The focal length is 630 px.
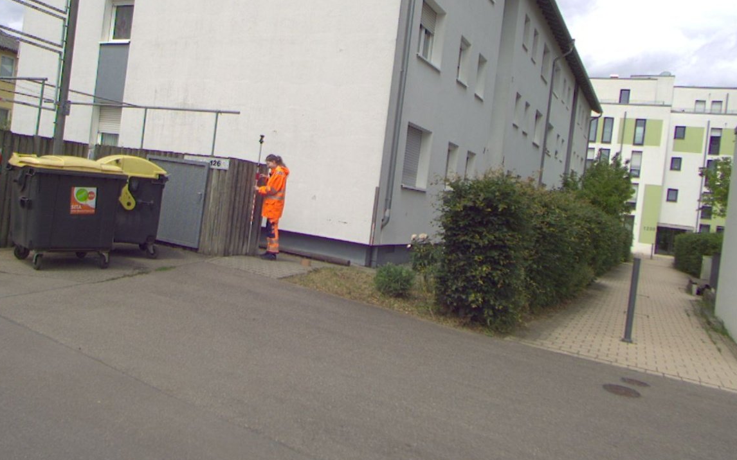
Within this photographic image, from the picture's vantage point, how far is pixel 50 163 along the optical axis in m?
7.16

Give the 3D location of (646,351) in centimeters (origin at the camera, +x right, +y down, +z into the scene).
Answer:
(346, 147, 869)

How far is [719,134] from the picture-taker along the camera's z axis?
62.5 metres

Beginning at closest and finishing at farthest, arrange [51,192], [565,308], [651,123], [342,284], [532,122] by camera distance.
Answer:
[51,192] → [342,284] → [565,308] → [532,122] → [651,123]

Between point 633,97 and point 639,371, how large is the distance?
6270 centimetres

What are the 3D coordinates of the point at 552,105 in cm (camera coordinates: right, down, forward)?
(807, -542, 2949)

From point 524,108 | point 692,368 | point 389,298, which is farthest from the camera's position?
point 524,108

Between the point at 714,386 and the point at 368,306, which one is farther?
the point at 368,306

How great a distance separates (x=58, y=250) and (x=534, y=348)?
5750 millimetres

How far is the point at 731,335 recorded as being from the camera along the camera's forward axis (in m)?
11.8

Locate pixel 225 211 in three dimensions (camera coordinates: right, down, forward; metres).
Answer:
(-2.36, -0.29, 10.22)

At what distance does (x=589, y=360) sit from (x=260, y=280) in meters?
4.26

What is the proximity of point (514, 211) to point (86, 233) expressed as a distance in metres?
5.24

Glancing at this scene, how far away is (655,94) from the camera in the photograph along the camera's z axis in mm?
63799

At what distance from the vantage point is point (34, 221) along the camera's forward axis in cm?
714

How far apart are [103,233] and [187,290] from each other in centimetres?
131

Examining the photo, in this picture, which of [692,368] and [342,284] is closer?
[692,368]

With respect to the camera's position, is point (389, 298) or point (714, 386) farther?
point (389, 298)

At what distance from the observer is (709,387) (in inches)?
281

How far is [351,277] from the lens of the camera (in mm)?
10220

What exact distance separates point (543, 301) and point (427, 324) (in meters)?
3.18

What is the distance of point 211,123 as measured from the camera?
14.1m

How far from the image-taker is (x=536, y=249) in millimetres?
8493
